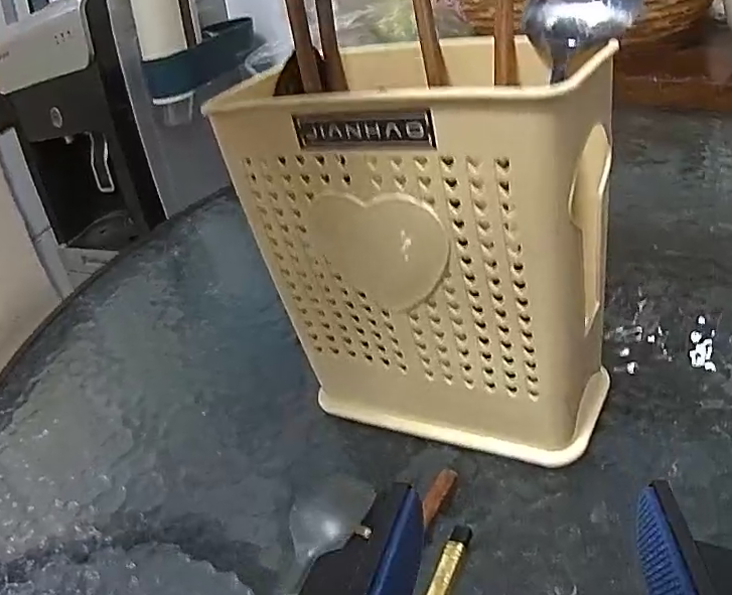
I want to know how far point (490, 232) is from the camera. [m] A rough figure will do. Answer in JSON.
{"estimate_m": 0.19}
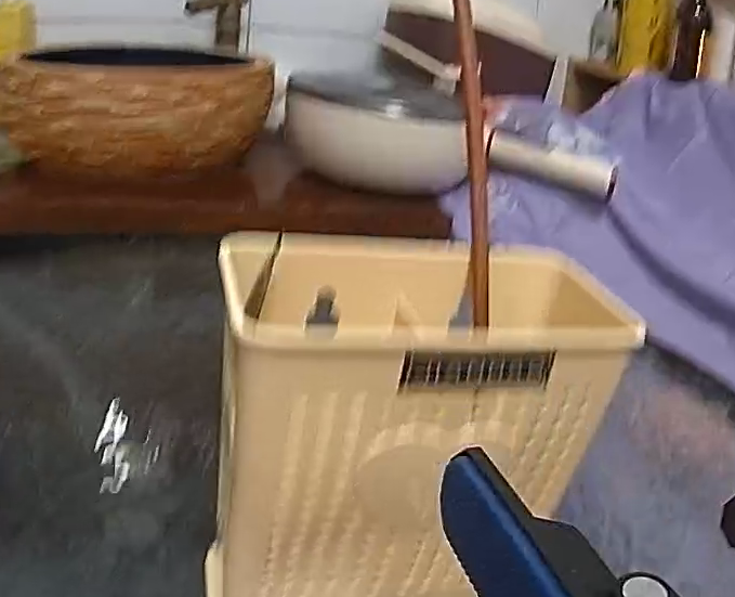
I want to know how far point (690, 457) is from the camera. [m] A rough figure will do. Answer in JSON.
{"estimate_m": 0.44}
